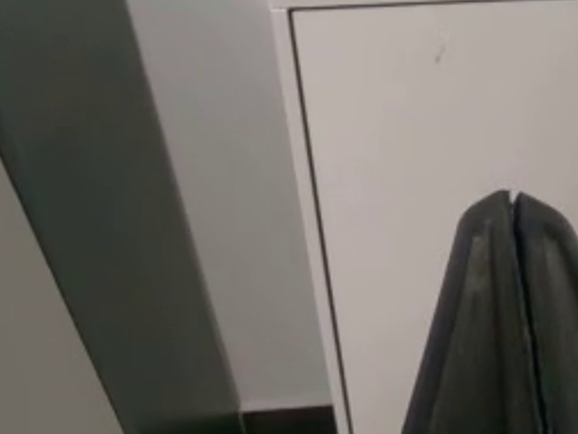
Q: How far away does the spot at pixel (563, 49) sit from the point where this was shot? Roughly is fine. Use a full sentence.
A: Looking through the camera, the spot at pixel (563, 49) is about 44 centimeters away.
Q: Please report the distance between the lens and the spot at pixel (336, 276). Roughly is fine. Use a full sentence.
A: The spot at pixel (336, 276) lies at roughly 56 centimeters from the camera.
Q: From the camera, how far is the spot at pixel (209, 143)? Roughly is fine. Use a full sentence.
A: The distance from the camera to the spot at pixel (209, 143) is 81 centimeters.
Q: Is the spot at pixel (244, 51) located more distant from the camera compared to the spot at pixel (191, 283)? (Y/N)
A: N
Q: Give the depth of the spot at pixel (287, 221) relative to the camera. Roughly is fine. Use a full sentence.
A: Measured from the camera, the spot at pixel (287, 221) is 86 centimeters away.
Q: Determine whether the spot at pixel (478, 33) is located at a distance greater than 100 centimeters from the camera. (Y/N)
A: N
